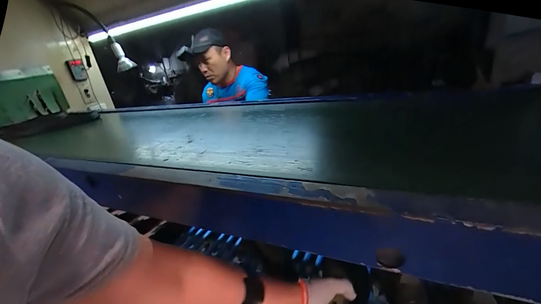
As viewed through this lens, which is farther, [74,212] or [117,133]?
[117,133]

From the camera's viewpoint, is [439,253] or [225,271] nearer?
[439,253]

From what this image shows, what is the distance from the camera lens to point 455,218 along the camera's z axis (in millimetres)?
211

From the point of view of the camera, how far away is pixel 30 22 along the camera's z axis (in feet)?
4.046

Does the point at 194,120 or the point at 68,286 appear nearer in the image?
the point at 68,286

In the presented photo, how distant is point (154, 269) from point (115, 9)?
1.137 metres

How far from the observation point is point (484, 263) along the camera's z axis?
8.49 inches

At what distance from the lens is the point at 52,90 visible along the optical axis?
1.190 metres

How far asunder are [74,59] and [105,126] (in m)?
0.509

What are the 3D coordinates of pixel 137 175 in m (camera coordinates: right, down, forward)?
(-0.214, 0.038, 0.398)

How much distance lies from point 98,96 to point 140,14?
2.025ft

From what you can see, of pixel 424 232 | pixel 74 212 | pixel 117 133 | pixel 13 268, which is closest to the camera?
pixel 13 268

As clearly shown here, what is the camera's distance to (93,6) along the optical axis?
107.5 centimetres

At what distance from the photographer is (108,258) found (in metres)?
0.229

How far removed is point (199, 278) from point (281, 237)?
0.135 metres

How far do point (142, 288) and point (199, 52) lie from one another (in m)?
1.026

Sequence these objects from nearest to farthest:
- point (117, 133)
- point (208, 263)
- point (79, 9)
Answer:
1. point (208, 263)
2. point (117, 133)
3. point (79, 9)

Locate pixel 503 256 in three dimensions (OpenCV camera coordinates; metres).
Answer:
(0.195, 0.088, 0.207)

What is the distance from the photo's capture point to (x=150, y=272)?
0.300 meters

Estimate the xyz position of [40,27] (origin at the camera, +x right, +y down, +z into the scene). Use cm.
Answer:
(-114.4, -62.0, 122.7)

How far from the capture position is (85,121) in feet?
3.320

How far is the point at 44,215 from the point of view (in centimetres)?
18.1

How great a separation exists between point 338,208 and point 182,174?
240 mm
